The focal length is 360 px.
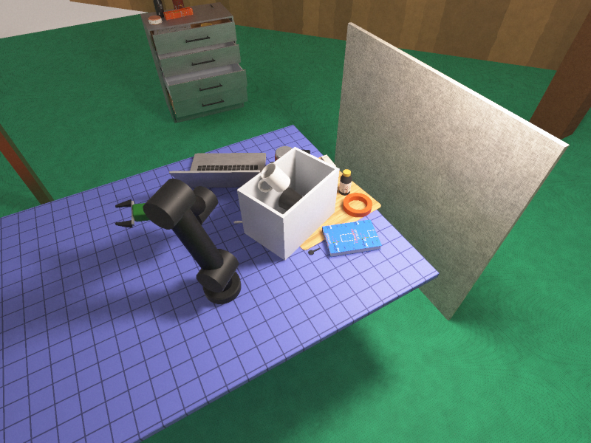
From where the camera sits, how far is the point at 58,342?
3.506 feet

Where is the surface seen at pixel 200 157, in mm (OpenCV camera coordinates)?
(-429, -289, 1628)

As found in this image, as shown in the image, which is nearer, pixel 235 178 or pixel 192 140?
pixel 235 178

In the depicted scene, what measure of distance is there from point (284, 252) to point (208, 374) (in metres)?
0.44

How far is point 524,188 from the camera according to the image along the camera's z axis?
1.15 metres

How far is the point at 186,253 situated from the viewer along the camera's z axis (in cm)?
128.6

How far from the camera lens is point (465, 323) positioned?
176.2 centimetres

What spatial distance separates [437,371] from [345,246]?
0.82 metres

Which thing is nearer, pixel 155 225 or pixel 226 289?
pixel 226 289

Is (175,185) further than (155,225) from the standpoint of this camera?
No

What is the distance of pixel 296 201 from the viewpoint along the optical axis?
4.413ft

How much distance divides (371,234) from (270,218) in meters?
0.40

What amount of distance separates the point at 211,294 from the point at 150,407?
1.120ft

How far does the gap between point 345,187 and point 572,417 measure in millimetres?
1336

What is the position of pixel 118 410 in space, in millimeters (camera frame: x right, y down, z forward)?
(-464, 497, 944)

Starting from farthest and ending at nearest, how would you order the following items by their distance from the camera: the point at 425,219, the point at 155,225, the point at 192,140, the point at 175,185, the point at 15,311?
the point at 192,140, the point at 425,219, the point at 155,225, the point at 15,311, the point at 175,185

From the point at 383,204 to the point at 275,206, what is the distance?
0.73 meters

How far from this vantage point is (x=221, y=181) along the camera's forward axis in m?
1.42

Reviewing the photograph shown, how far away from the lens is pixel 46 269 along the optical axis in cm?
124.3

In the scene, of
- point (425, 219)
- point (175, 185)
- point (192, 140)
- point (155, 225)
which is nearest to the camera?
point (175, 185)

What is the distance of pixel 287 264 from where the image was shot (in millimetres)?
1252

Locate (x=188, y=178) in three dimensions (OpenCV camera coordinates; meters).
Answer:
(-0.407, -0.165, 1.374)

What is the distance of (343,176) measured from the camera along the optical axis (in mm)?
1419
